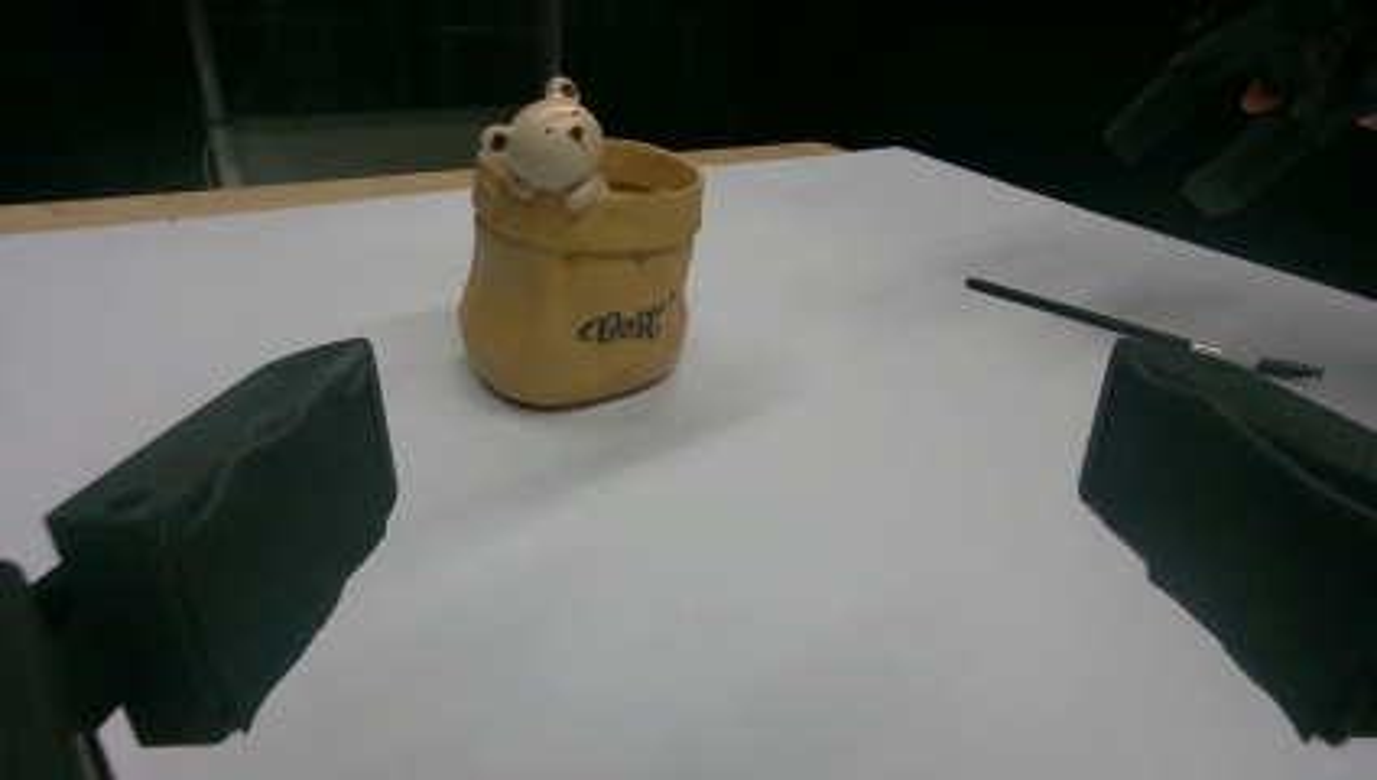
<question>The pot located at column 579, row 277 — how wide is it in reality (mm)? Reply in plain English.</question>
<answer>73 mm wide.</answer>
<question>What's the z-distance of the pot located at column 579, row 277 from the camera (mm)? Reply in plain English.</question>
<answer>That's 222 mm.</answer>
